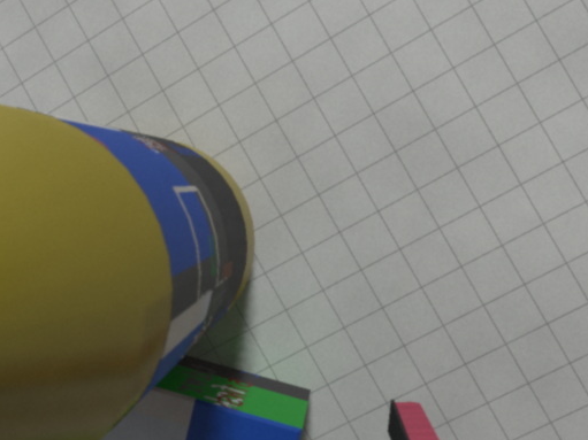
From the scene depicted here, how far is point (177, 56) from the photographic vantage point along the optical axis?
0.681ft

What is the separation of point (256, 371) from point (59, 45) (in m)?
0.11

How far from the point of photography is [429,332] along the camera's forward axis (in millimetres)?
206

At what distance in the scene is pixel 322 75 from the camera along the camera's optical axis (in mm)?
205

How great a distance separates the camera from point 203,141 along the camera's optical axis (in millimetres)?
208

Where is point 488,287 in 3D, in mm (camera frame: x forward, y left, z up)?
(204, -52, -18)

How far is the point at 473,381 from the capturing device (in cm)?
20.6

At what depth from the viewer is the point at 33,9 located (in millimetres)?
210

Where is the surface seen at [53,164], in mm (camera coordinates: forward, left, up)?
(94, 31, 7)

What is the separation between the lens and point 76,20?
0.21 metres

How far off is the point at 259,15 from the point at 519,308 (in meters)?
0.11

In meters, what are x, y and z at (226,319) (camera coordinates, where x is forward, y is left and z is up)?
(0.210, 0.019, -0.028)

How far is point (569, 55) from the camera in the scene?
0.20 m

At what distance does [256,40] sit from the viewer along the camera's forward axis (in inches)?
8.09

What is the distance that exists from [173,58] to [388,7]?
60 mm
